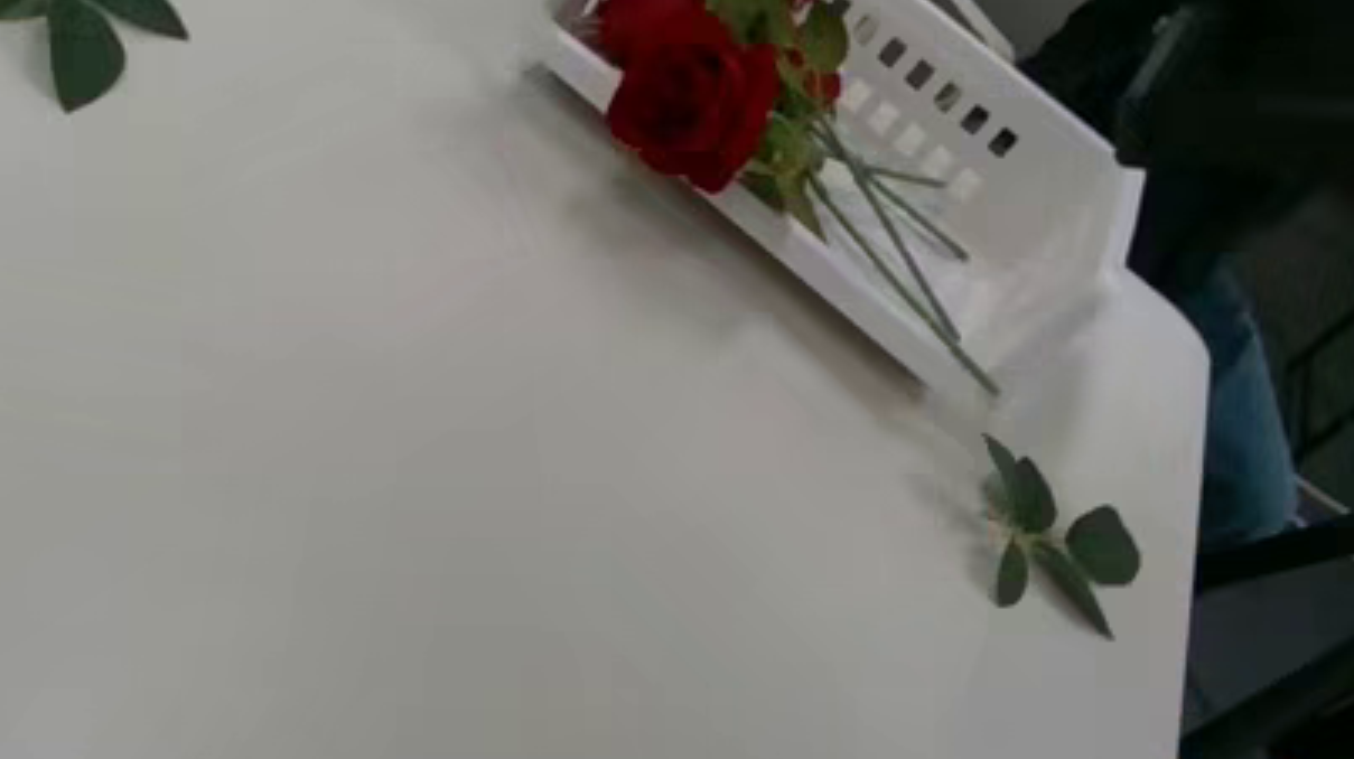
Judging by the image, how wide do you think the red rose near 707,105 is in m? 0.08
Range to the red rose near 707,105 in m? 0.69
